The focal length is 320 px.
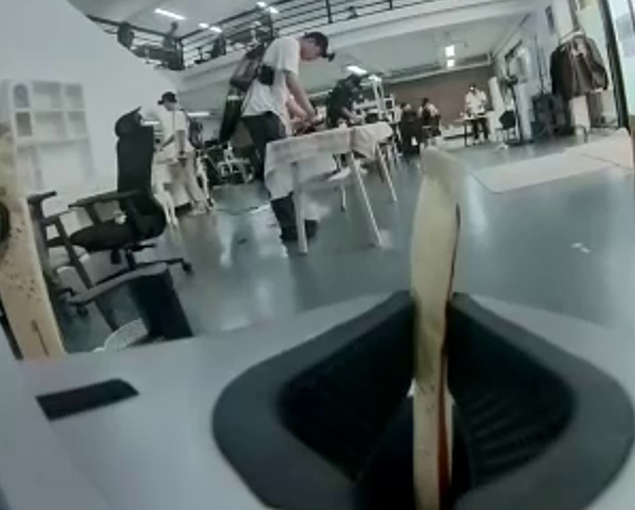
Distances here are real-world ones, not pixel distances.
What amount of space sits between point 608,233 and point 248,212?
12.417 ft

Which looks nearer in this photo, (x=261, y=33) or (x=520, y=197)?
(x=520, y=197)

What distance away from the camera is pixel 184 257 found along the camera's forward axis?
9.419 feet

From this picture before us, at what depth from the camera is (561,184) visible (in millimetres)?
1951

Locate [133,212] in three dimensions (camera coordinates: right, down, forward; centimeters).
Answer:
(-108.3, -18.8, 191.1)

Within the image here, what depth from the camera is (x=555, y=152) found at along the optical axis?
2.893 metres

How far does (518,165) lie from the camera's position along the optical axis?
2.888 m

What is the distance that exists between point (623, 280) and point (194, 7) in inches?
387.54

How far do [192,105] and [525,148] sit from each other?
7060 millimetres

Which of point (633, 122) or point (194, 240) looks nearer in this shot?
point (633, 122)

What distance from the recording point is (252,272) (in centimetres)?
216.8

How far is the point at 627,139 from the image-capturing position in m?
2.282

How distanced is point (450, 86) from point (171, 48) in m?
6.523

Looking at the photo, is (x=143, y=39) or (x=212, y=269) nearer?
(x=212, y=269)

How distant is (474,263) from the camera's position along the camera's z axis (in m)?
1.430

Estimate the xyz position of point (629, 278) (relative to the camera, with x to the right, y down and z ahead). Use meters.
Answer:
(1.094, 0.183, 0.855)

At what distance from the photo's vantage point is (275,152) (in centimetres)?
191.9

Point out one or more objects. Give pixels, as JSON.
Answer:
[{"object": "toothbrush", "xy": [442, 436]}]
